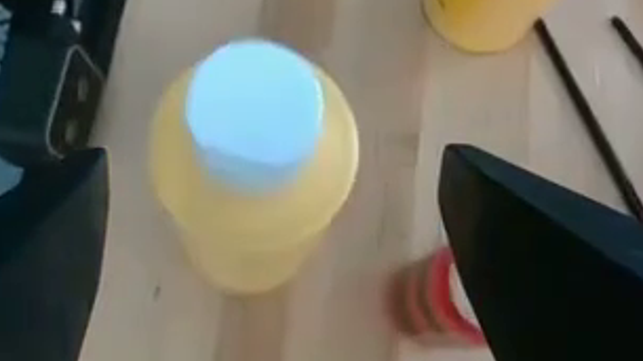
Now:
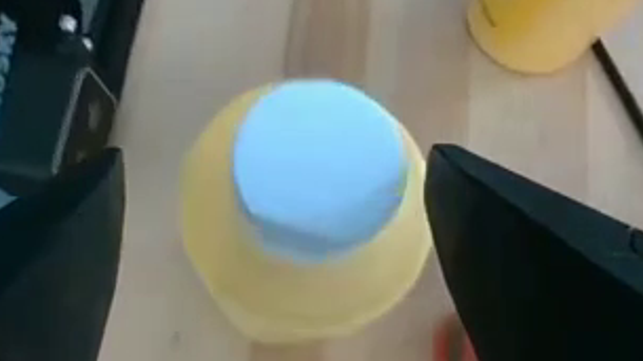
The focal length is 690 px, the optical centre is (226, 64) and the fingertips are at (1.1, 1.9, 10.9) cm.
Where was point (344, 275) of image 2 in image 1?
[281, 204]
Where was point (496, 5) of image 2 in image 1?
out of view
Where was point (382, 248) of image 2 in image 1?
[313, 182]
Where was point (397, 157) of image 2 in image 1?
[319, 104]
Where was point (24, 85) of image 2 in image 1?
[16, 63]
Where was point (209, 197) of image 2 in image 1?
[175, 143]
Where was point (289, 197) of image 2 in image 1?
[234, 136]
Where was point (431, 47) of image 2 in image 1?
[390, 28]
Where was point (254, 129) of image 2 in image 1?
[203, 83]
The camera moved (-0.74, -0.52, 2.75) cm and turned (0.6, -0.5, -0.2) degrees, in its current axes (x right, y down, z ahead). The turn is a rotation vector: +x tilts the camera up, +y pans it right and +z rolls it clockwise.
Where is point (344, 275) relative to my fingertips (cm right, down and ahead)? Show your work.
Same point in image 1: (281, 204)
Lens distortion: small
With the camera's turn undone = (281, 204) rotated by (-0.6, 0.5, 0.2) degrees = (287, 212)
Disparity in y = 212 - 275 = -63 px
Pixels from centre = 212 - 64 = 148 px
Depth = (focal length · move down - pixels from centre · move ahead) / disparity = (690 · (-0.52) - 148 · 2.75) / (-63) = (-358.8 - 407) / (-63) = -765.8 / (-63) = 12.2 cm
Right of the camera = (x - centre x) · depth / focal length = (344 - 226) · 12.2 / 690 = 2.1 cm
Down from the camera = (y - centre y) · depth / focal length = (275 - 64) · 12.2 / 690 = 3.7 cm
From the fingertips = (right, down, depth) - fingertips = (2.1, 3.7, 12.2) - (1.1, 1.9, 10.9) = (1.0, 1.8, 1.3) cm
Would the fingertips close on that exact spot? no
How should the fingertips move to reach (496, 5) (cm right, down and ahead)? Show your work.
Same point in image 1: out of view, so can't triangulate
Depth ≈ 26.1 cm
Right of the camera = (x - centre x) · depth / focal length = (496 - 226) · 26.1 / 690 = 10.2 cm
Down from the camera = (y - centre y) · depth / focal length = (5 - 64) · 26.1 / 690 = -2.2 cm
From the fingertips = (right, down, depth) - fingertips = (10.2, -2.2, 26.1) - (1.1, 1.9, 10.9) = (9.1, -4.1, 15.2) cm
Would the fingertips close on that exact spot? no
